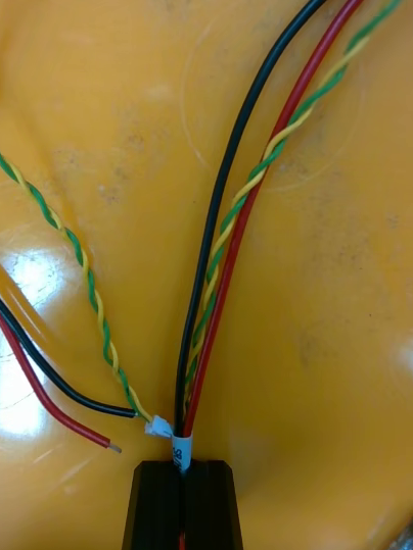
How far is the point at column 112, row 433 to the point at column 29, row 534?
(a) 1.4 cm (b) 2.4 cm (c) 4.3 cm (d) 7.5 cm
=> (c)
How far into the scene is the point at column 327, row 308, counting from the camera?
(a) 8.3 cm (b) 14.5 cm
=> (a)
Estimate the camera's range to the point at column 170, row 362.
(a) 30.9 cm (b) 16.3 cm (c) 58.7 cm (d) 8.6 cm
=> (d)
